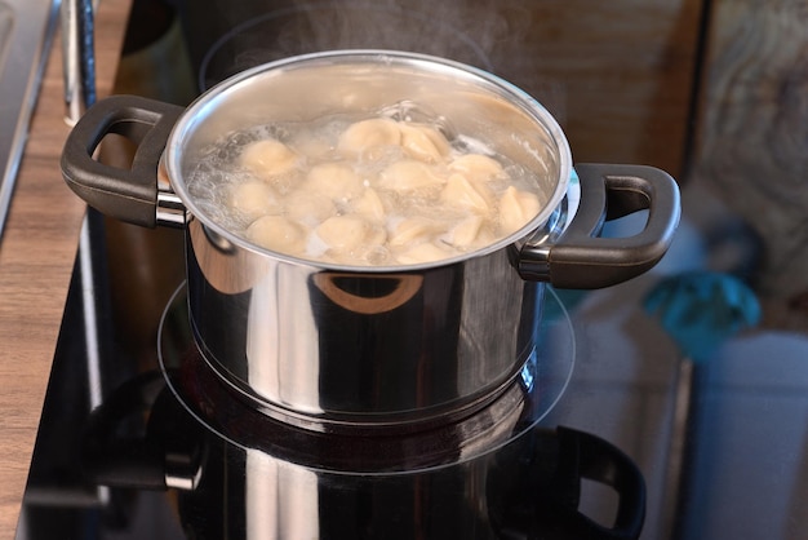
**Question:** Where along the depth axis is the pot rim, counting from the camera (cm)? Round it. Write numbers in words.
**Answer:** one hundred centimetres

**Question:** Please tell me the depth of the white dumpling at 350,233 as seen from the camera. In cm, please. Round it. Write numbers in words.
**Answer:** ninety-two centimetres

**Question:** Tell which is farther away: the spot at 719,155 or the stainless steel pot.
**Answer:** the spot at 719,155

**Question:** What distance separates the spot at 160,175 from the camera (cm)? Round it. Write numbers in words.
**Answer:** ninety centimetres

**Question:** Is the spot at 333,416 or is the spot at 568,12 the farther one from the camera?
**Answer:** the spot at 568,12

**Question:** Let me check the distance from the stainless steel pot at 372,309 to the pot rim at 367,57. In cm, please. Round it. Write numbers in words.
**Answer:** twenty centimetres

